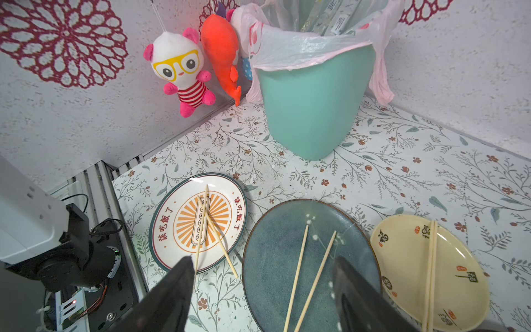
To bring the tool in line with the dark blue-green plate at <272, 252>, nudge it right.
The left/right displacement of the cream plate at <406, 266> relative to the tool tip is 23 centimeters right.
